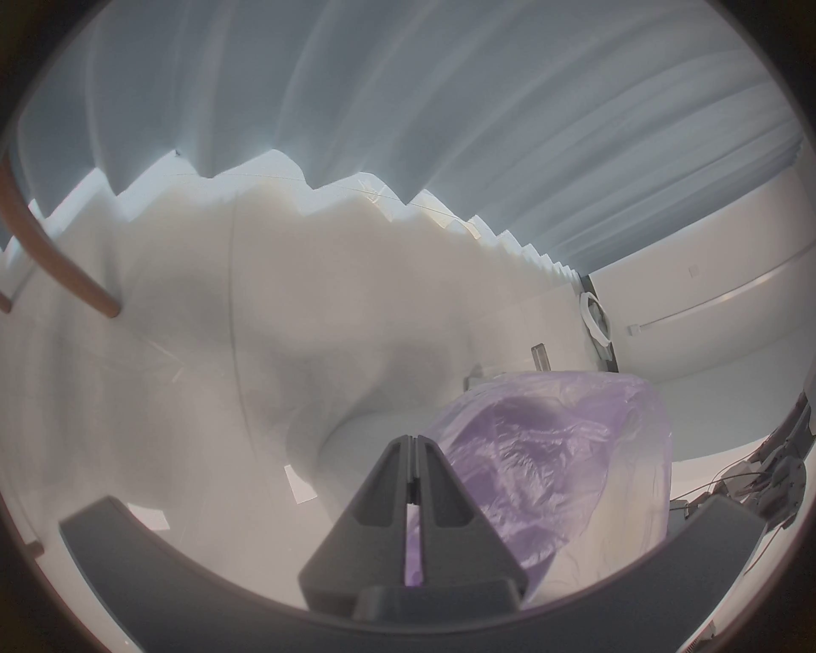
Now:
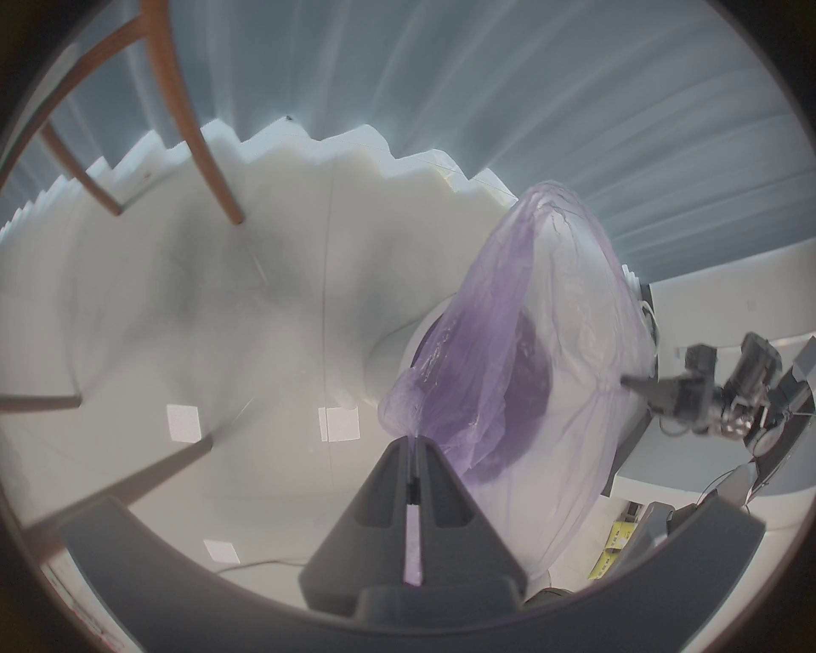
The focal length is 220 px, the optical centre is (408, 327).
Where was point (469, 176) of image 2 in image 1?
[406, 201]
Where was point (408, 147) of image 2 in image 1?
[328, 171]
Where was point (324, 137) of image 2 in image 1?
[216, 172]
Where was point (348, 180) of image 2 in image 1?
[254, 226]
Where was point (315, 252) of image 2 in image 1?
[218, 340]
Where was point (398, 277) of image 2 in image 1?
[339, 350]
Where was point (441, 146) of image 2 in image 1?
[369, 167]
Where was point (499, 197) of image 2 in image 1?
[441, 221]
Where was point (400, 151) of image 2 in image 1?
[319, 179]
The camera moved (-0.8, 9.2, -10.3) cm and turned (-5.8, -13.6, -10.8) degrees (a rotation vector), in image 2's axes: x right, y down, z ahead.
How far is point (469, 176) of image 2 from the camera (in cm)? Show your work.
Match in image 1: (406, 201)
Lens distortion: too large to triangulate
Depth ≈ 52.6 cm
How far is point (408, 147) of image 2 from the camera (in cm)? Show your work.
Match in image 1: (328, 171)
Lens distortion: too large to triangulate
Depth ≈ 42.3 cm
